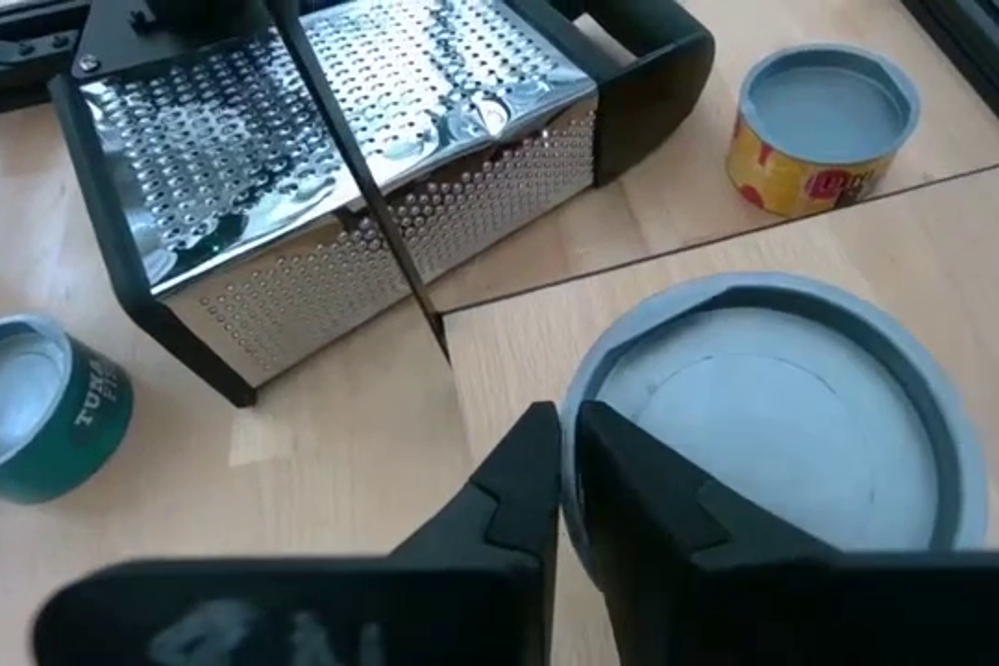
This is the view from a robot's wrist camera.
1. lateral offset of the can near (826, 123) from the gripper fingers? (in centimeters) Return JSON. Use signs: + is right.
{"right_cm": 10.7}
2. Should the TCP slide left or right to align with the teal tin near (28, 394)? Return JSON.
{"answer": "left"}
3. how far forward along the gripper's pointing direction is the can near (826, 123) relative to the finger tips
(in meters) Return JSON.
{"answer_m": 0.147}
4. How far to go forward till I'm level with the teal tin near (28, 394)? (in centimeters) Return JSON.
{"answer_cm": 9.8}
